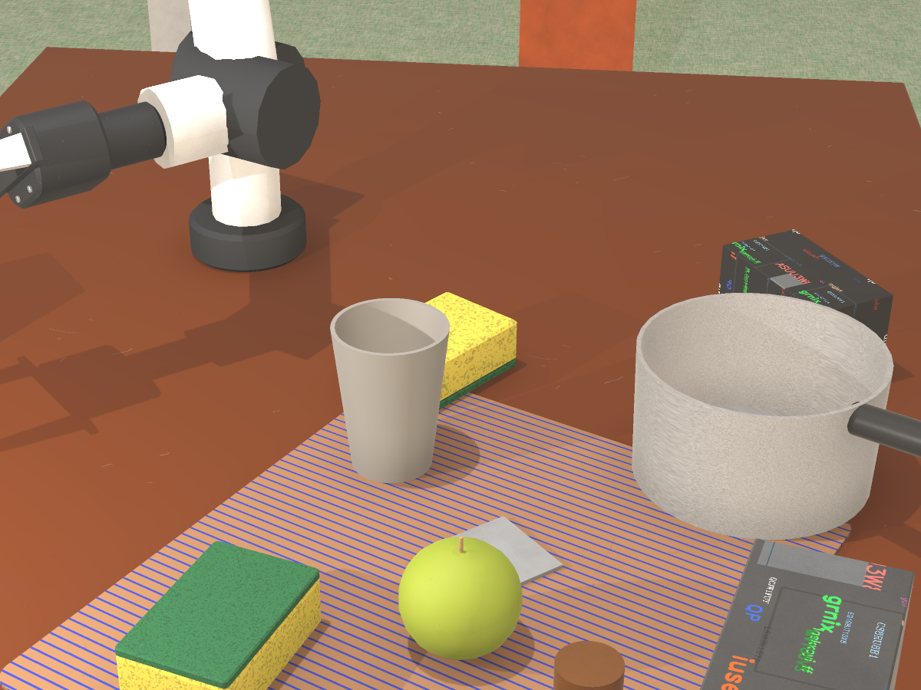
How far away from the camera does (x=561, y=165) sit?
1633 mm

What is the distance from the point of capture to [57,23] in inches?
174.23

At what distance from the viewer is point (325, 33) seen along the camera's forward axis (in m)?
4.37

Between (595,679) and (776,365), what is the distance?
1.811 ft

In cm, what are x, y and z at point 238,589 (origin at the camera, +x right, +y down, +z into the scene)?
(-13.0, 14.3, 97.9)

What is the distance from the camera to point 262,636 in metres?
0.94

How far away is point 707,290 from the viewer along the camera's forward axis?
140.4 centimetres

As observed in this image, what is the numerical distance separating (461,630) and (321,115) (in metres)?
0.90

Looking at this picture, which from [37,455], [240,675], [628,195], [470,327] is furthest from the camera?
[628,195]

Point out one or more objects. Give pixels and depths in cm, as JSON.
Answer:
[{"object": "sponge", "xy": [222, 624], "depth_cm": 95.0}]

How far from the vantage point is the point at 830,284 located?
1248mm

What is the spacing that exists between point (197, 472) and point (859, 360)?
46.6 centimetres

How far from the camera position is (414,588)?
0.96 m

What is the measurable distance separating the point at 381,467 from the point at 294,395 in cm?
14.1

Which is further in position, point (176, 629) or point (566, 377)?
point (566, 377)

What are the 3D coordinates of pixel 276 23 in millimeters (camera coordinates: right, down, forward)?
(-489, -856, 4440)

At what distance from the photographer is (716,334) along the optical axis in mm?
1201

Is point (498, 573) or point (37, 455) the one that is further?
point (37, 455)
